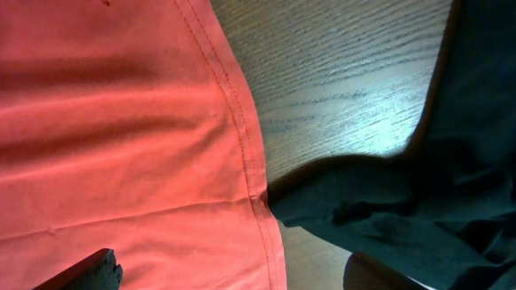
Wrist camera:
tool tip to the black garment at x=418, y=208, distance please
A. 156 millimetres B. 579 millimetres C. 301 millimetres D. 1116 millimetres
A
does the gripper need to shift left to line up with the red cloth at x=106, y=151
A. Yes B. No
A
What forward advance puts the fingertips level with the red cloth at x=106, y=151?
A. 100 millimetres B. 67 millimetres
A
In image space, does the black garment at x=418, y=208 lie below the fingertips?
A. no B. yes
A
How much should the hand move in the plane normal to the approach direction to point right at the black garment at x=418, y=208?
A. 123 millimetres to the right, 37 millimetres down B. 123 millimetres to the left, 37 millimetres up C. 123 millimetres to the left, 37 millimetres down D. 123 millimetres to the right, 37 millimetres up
A
